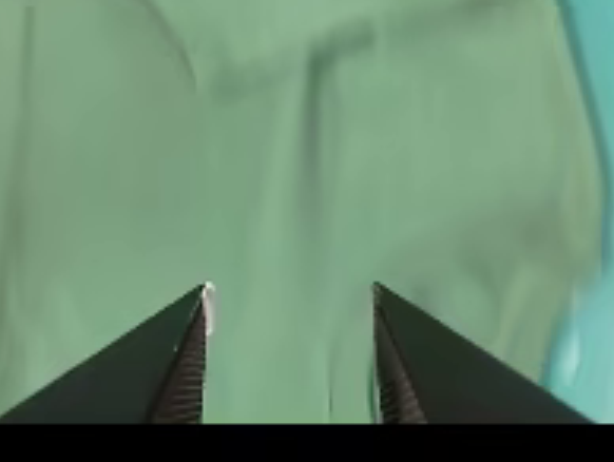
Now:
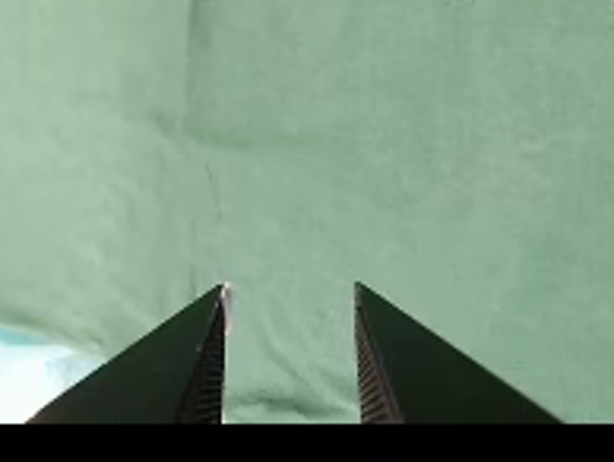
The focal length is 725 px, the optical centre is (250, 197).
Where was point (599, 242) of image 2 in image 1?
out of view
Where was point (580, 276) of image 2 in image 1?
out of view
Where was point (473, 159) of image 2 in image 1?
out of view
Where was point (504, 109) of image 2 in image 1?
out of view
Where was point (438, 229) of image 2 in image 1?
out of view
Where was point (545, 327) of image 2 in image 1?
out of view
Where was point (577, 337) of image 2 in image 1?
out of view
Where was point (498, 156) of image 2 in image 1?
out of view
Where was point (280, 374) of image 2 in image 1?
out of view
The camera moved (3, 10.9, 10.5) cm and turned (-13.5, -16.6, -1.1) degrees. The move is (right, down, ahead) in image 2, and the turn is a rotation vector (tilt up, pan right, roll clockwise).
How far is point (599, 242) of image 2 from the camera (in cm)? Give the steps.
Match in image 1: out of view, so can't triangulate
Depth: about 25.7 cm
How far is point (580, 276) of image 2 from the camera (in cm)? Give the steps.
Match in image 1: out of view, so can't triangulate
Depth: about 26.3 cm
